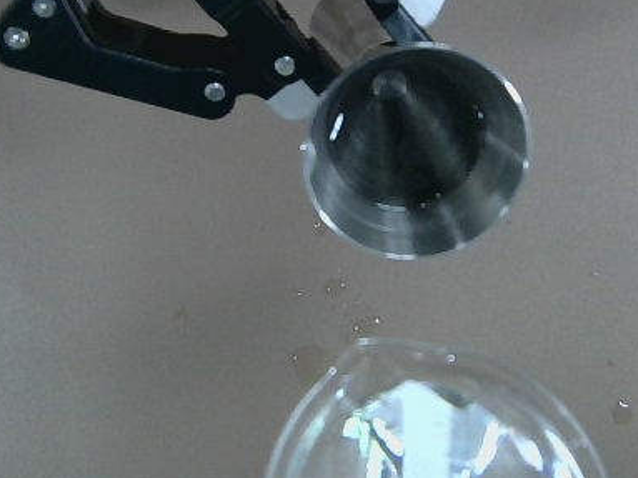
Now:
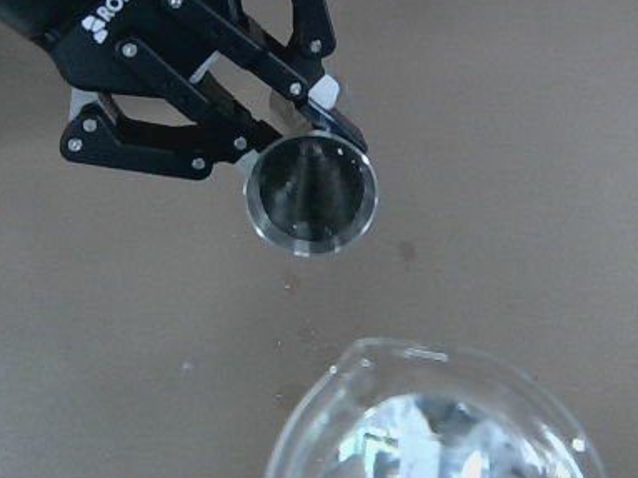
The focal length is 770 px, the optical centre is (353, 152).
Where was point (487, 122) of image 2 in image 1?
[592, 41]
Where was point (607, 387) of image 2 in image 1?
out of view
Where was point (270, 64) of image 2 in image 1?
moved
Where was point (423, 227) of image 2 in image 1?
hidden
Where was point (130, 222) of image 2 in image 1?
[123, 127]
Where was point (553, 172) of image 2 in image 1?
out of view
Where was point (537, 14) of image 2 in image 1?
out of view
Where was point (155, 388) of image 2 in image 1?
[139, 339]
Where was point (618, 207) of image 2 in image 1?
out of view
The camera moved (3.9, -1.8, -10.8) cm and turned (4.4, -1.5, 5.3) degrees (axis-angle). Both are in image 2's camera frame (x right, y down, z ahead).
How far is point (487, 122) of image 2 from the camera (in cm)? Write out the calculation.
In image 1: (592, 41)
Lens distortion: small
Corrected for the turn = (592, 41) rotated by (-4.4, 1.5, -5.3) degrees = (603, 78)
Disparity in x = 603 - 487 = 116 px
Pixels from centre = 603 - 353 = 250 px
Depth = (focal length * move right - pixels from centre * move ahead) / disparity = (770 * 3.9 - 250 * (-10.8)) / 116 = (3003 - (-2700)) / 116 = 5703 / 116 = 49.2 cm
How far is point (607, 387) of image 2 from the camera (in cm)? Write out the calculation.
In image 1: out of view, so can't triangulate
Depth: about 50.3 cm
